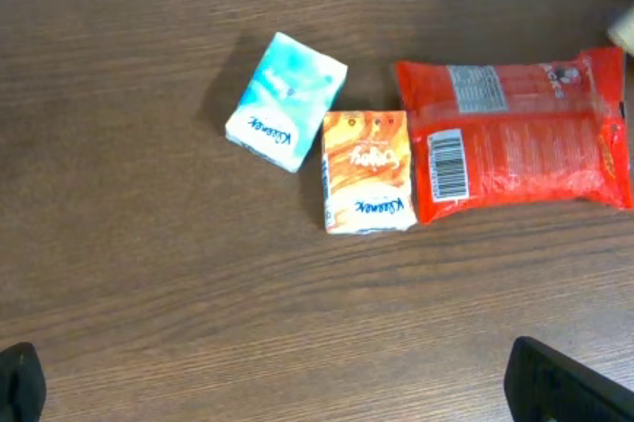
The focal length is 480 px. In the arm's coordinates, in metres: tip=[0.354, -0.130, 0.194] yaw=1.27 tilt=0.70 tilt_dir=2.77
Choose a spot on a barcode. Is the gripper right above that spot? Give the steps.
Barcode: at (449, 168)
Where the gripper would land: (253, 334)
Error right in the picture ≈ 0.117 m
Error up in the picture ≈ 0.101 m
Picture right, in the arm's axes = (cos(yaw), sin(yaw)) = (cos(1.27), sin(1.27)) = (0.296, 0.955)
Picture up, in the arm's axes = (-sin(yaw), cos(yaw)) = (-0.955, 0.296)
Move = error right · picture right + error up · picture up = 0.117 · (0.296, 0.955) + 0.101 · (-0.955, 0.296) = (-0.062, 0.142) m
New position = tip + move = (0.354, -0.130) + (-0.062, 0.142) = (0.292, 0.012) m
Length of the move = √((-0.062)² + 0.142²) = 0.155 m
Lined up (within 0.02 m)? 0.155 ≥ 0.02, so no
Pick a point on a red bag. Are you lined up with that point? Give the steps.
Red bag: at (515, 134)
Where the gripper would land: (253, 334)
Error right in the picture ≈ 0.159 m
Error up in the picture ≈ 0.124 m
Picture right, in the arm's axes = (cos(yaw), sin(yaw)) = (cos(1.27), sin(1.27)) = (0.296, 0.955)
Picture up, in the arm's axes = (-sin(yaw), cos(yaw)) = (-0.955, 0.296)
Move = error right · picture right + error up · picture up = 0.159 · (0.296, 0.955) + 0.124 · (-0.955, 0.296) = (-0.071, 0.189) m
New position = tip + move = (0.354, -0.130) + (-0.071, 0.189) = (0.283, 0.059) m
Length of the move = √((-0.071)² + 0.189²) = 0.202 m
Lined up (within 0.02 m)? 0.202 ≥ 0.02, so no
